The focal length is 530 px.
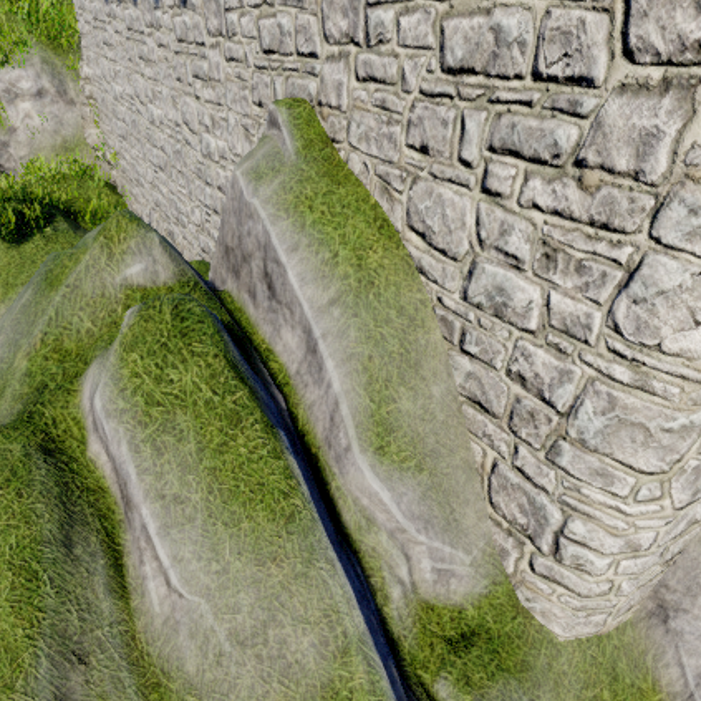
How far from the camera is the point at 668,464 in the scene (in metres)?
3.72

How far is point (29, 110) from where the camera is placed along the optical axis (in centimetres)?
1829

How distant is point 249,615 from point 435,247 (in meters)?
3.49

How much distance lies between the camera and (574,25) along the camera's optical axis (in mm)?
3535

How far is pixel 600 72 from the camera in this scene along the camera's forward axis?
3.43 meters

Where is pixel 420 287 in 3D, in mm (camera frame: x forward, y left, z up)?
(5269, -675, 573)

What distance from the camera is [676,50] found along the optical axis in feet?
10.0

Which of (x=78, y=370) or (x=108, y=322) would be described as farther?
(x=108, y=322)

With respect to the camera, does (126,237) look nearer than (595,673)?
No

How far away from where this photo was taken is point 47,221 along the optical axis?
1462 centimetres

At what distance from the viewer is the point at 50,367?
5011 mm

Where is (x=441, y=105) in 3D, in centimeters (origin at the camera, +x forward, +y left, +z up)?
(464, -74, 195)

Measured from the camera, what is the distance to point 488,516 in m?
5.07

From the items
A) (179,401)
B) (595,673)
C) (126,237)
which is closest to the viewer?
(179,401)

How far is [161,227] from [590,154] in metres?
12.1

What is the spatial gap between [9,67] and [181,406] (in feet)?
63.5

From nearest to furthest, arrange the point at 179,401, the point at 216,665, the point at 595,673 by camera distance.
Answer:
the point at 216,665, the point at 179,401, the point at 595,673

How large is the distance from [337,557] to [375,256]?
2936 millimetres

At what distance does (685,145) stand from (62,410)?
16.0ft

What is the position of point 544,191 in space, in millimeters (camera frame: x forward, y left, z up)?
(3911, -1363, 1085)

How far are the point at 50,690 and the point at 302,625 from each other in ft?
5.41

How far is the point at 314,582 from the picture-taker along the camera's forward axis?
3.54 m

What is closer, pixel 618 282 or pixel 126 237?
pixel 618 282
